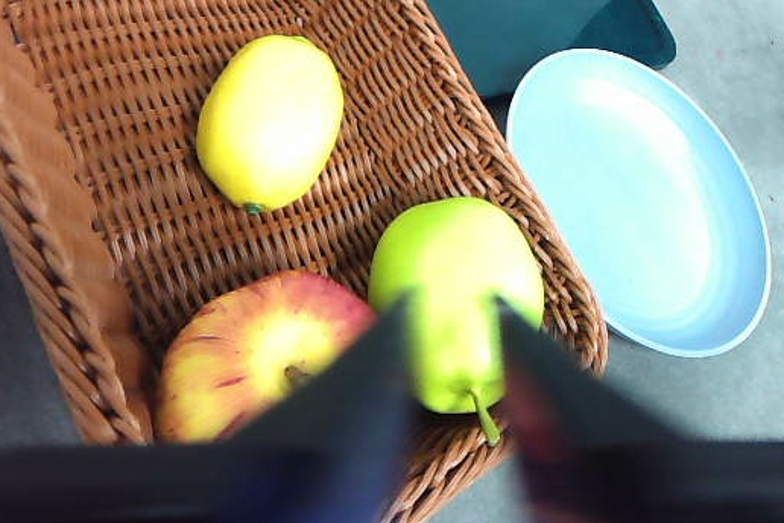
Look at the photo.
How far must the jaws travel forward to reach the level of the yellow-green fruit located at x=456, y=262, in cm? Around 12.1cm
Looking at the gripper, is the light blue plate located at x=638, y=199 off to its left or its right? Right
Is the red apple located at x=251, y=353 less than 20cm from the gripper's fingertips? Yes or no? Yes
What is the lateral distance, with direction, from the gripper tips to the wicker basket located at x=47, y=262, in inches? Left 4.8in
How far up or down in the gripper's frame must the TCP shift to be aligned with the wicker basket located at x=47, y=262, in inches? Down 1.1in
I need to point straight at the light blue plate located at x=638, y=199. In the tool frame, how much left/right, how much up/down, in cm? Right 11.8cm and down 10.1cm
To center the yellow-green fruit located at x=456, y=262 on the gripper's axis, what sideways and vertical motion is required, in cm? Right 0.1cm and down 5.0cm
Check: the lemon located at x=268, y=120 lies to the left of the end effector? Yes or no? Yes
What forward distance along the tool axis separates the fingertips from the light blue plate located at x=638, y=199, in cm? Around 29.9cm
